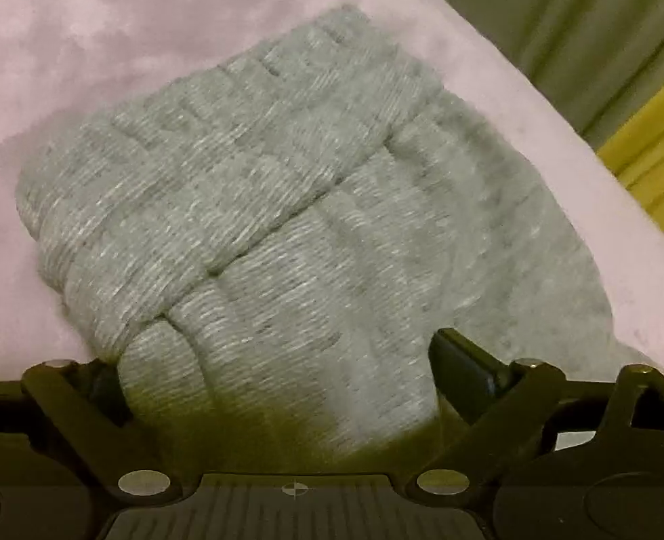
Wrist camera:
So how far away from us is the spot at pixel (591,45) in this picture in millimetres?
848 mm
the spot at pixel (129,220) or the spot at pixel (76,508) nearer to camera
The spot at pixel (76,508)
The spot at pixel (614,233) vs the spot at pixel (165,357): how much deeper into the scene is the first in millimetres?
204 mm
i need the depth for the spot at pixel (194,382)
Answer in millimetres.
110 mm
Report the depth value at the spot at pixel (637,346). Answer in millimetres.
262 mm
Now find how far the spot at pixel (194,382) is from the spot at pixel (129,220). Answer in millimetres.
41 mm
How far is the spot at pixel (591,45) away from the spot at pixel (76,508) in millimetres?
1076 mm
